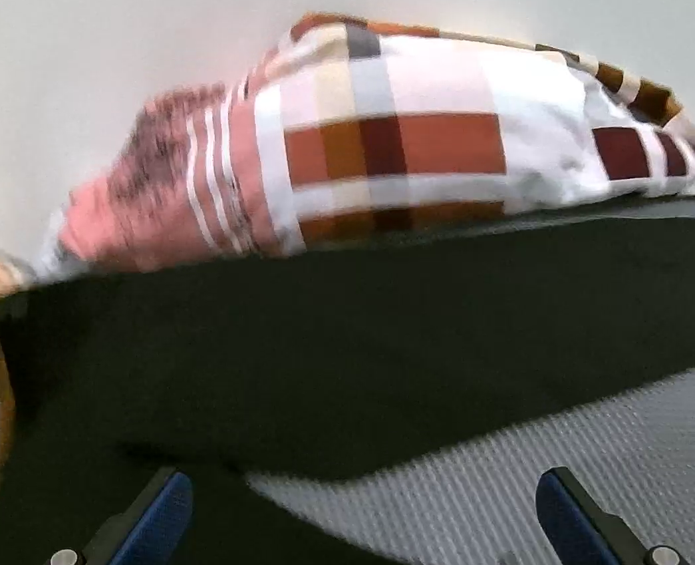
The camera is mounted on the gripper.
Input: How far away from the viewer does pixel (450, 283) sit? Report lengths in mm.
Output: 289 millimetres
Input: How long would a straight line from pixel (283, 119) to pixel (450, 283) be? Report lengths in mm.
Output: 184 millimetres
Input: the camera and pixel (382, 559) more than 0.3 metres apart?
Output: No
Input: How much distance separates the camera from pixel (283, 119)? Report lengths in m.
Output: 0.312 metres
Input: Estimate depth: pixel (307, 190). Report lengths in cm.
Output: 31.0 centimetres
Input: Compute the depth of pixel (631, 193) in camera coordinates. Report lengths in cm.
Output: 30.8 centimetres
